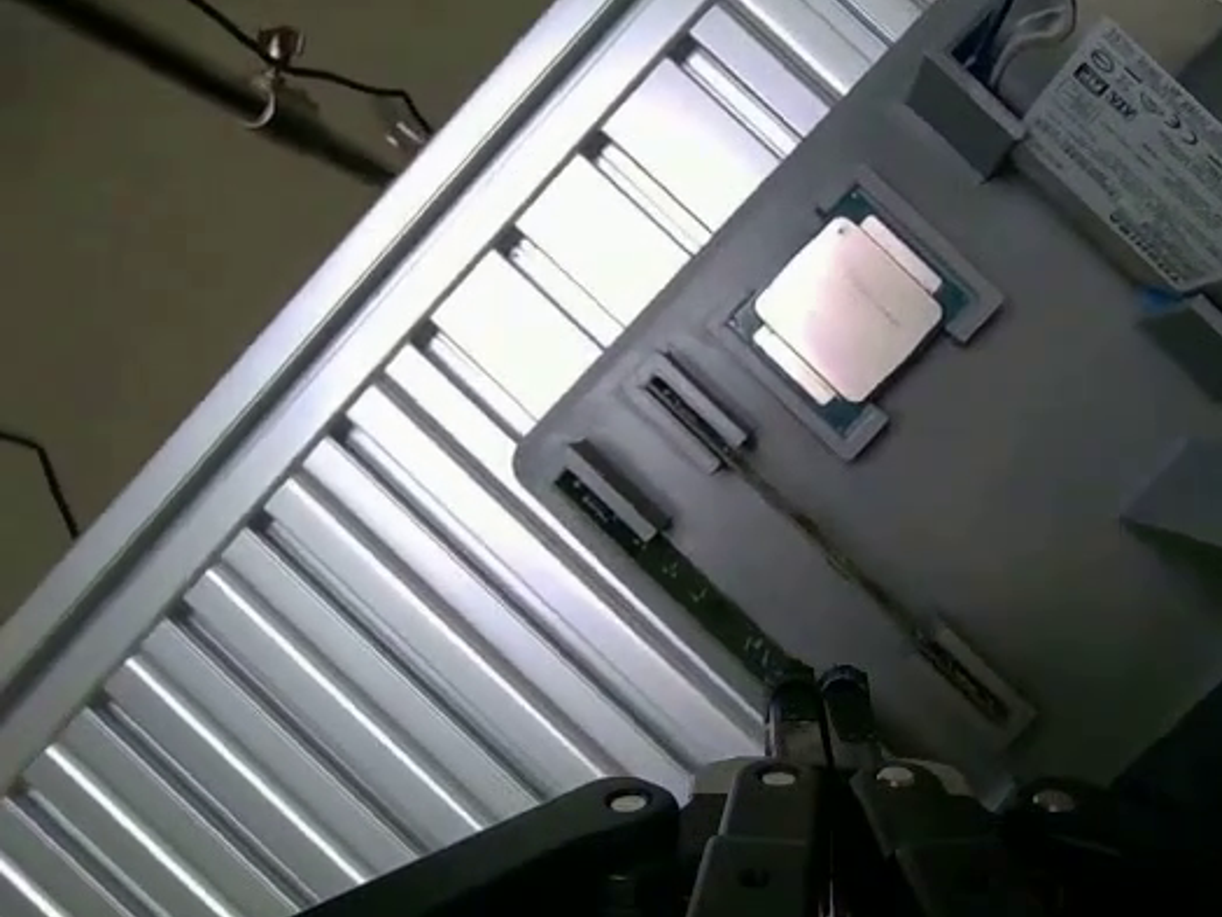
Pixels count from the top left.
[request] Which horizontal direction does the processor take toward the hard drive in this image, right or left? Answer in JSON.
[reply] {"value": "right"}
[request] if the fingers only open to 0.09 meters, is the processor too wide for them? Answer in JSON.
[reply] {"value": false}
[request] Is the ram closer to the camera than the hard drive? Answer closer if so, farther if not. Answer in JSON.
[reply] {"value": "farther"}
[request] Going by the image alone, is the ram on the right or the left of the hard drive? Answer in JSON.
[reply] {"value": "left"}
